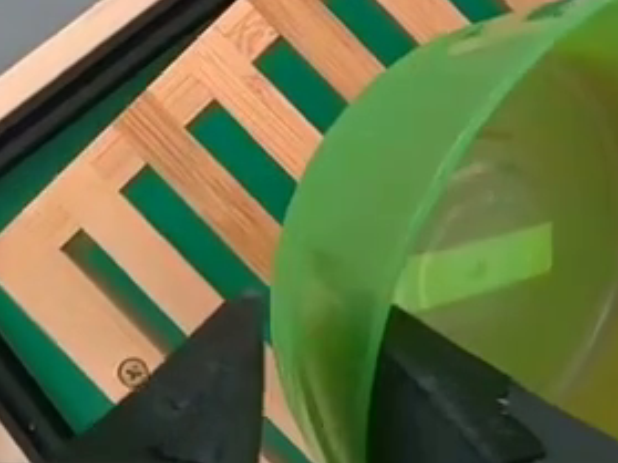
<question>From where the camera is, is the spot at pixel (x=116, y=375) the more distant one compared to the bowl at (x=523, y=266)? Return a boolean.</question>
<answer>True</answer>
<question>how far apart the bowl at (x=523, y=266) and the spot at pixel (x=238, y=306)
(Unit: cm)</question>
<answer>7.1 centimeters</answer>
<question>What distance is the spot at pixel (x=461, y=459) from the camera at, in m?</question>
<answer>0.065 meters</answer>
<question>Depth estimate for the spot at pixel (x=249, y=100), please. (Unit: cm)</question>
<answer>21.2 centimeters</answer>
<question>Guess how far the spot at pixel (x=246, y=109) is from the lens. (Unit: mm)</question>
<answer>212 millimeters</answer>
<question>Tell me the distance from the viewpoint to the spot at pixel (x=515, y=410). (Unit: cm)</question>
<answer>7.1 centimeters</answer>
